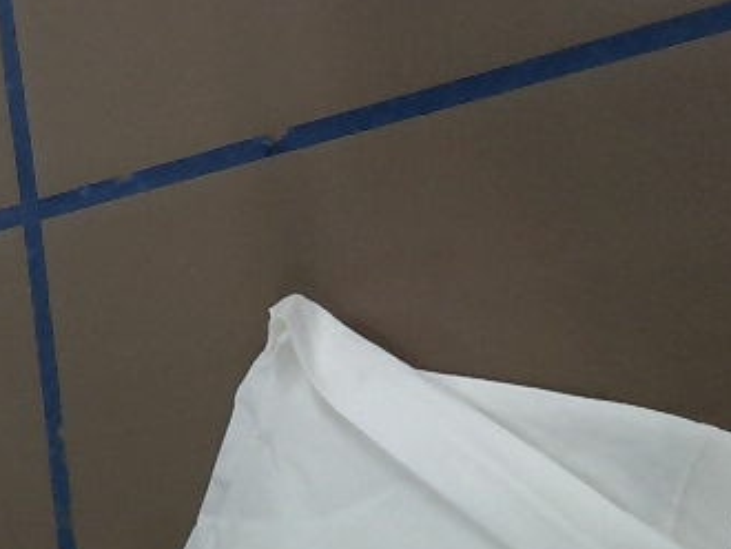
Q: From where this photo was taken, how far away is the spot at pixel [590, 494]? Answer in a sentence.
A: In camera coordinates, the spot at pixel [590, 494] has a depth of 14.3 in.
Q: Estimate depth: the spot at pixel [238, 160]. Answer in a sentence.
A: The distance from the camera to the spot at pixel [238, 160] is 17.1 in.
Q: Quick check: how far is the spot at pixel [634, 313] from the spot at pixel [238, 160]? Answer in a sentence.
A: The distance separating the spot at pixel [634, 313] and the spot at pixel [238, 160] is roughly 6.9 in.
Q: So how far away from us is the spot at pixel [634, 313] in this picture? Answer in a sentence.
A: The spot at pixel [634, 313] is at a depth of 14.3 in.
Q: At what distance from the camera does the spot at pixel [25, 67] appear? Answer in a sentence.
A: By my estimate, the spot at pixel [25, 67] is 19.1 in from the camera.
